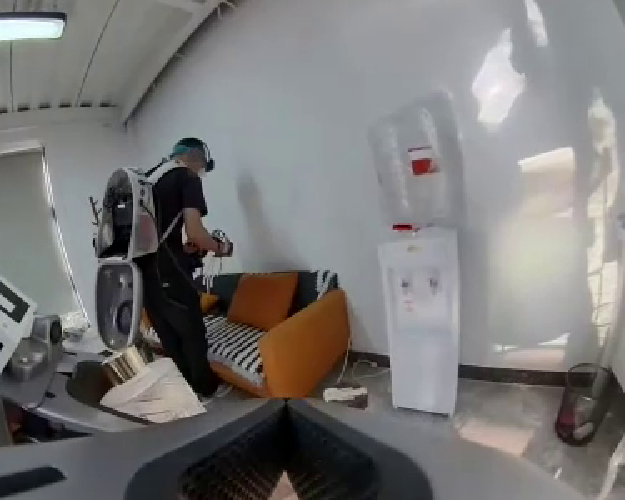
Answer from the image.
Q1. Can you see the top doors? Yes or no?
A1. no

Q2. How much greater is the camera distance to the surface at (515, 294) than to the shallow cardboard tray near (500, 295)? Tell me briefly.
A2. I can't see the shallow cardboard tray here.

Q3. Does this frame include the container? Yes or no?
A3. yes

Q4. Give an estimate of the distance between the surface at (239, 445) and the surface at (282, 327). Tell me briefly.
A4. They're about 106.4 centimetres apart.

